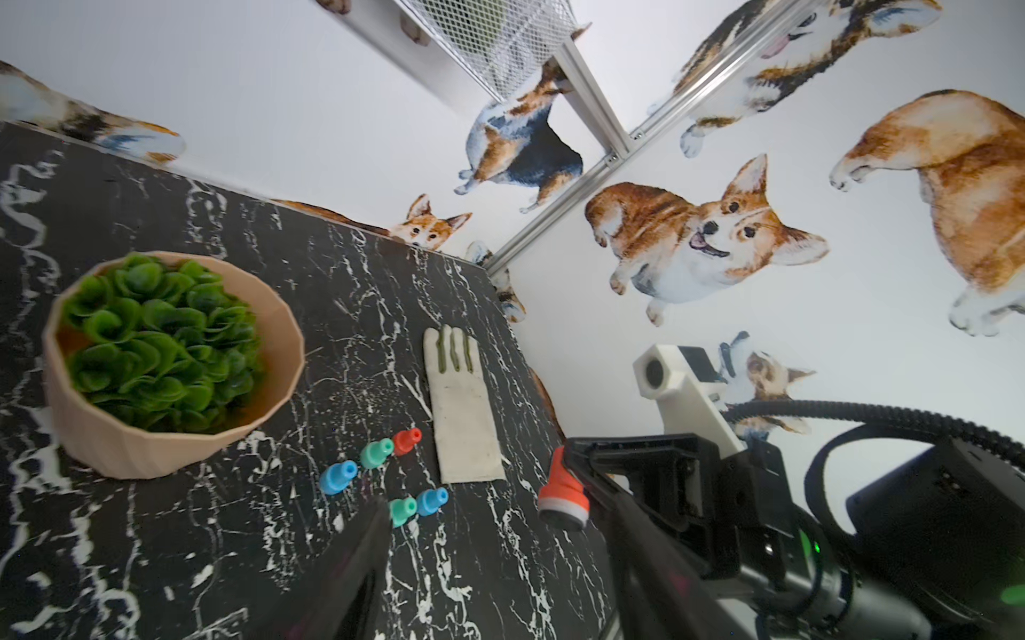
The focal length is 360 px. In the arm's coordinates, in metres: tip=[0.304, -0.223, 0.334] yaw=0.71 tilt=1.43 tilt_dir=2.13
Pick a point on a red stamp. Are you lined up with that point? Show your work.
Red stamp: pixel (562, 496)
Spot straight below the gripper: below the picture
Offset right in the picture ≈ 0.095 m
Offset up in the picture ≈ 0.052 m
Picture right, in the arm's axes = (cos(yaw), sin(yaw)) = (cos(0.71), sin(0.71)) = (0.758, 0.652)
Picture up, in the arm's axes = (-sin(yaw), cos(yaw)) = (-0.652, 0.758)
Move = offset right × picture right + offset up × picture up = 0.095 × (0.758, 0.652) + 0.052 × (-0.652, 0.758) = (0.038, 0.101) m
Target = tip + move = (0.304, -0.223) + (0.038, 0.101) = (0.342, -0.122) m
Distance to move = √(0.038² + 0.101²) = 0.108 m
Lined up (within 0.02 m)? 0.108 ≥ 0.02, so no
